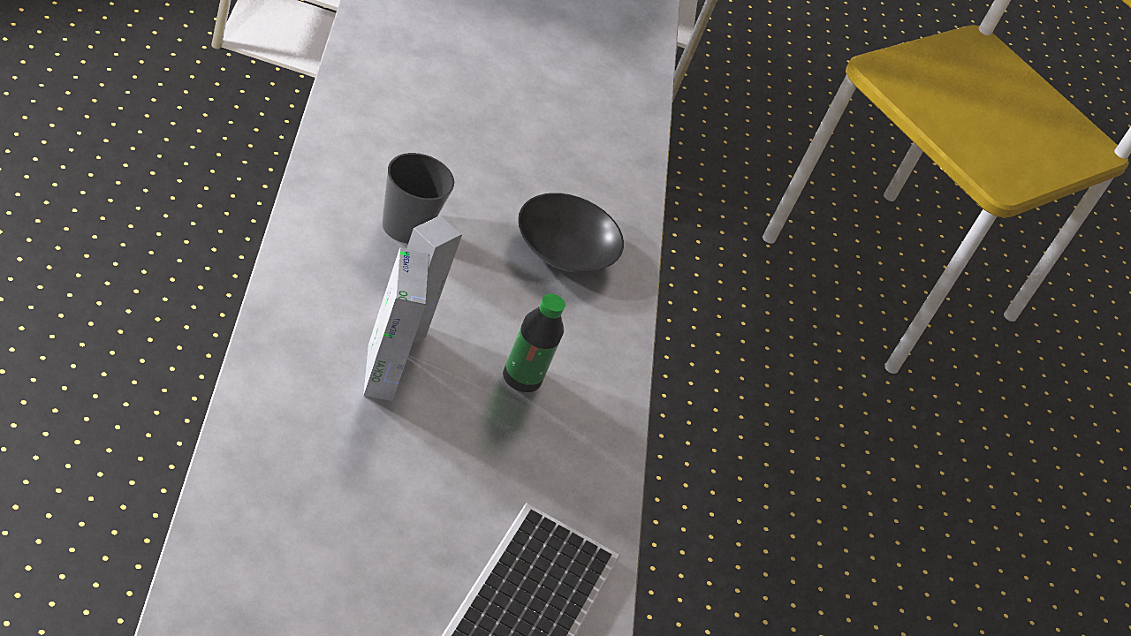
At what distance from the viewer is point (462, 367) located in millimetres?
2265

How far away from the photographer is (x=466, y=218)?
2.464 m

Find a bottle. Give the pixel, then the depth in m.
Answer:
[535,345], 2.206 m

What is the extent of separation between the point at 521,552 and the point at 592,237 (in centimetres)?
59.2

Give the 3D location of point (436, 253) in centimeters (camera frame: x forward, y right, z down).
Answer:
(213.4, -15.7, -7.9)

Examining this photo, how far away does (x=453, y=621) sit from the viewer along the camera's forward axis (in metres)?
1.971

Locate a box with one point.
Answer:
(397, 324)

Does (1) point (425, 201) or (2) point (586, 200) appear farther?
(2) point (586, 200)

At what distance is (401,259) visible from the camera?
6.918 ft

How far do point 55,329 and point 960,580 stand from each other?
63.49 inches

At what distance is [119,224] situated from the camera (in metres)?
3.100

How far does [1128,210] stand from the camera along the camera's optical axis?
4.082 m

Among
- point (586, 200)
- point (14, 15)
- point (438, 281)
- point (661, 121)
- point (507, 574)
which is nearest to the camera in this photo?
point (507, 574)

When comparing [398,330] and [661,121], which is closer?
[398,330]

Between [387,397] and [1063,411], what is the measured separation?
1804 millimetres

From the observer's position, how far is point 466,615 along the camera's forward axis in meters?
1.978

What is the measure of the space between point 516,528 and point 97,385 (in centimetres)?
103.4

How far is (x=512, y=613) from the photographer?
200.0 centimetres

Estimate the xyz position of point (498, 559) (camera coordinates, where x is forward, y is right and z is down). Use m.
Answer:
(2.050, -0.078, 0.281)
